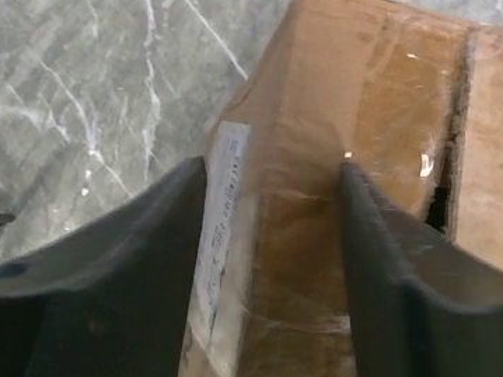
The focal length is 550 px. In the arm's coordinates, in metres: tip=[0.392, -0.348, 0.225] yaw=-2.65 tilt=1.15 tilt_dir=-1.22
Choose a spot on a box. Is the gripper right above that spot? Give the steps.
Box: pixel (386, 84)
Where the gripper would land: (270, 173)
Gap right in the picture ≈ 0.031 m
Gap up in the picture ≈ 0.026 m
Picture right, in the arm's axes = (cos(yaw), sin(yaw)) = (cos(-2.65), sin(-2.65)) = (-0.882, -0.472)
Picture up, in the arm's axes = (-sin(yaw), cos(yaw)) = (0.472, -0.882)
Move = gap right * picture right + gap up * picture up = 0.031 * (-0.882, -0.472) + 0.026 * (0.472, -0.882) = (-0.015, -0.038) m
New position = tip + move = (0.392, -0.348) + (-0.015, -0.038) = (0.377, -0.386) m
Distance to move = sqrt((-0.015)^2 + (-0.038)^2) = 0.041 m
Lined up (within 0.02 m)? 0.041 >= 0.02, so no
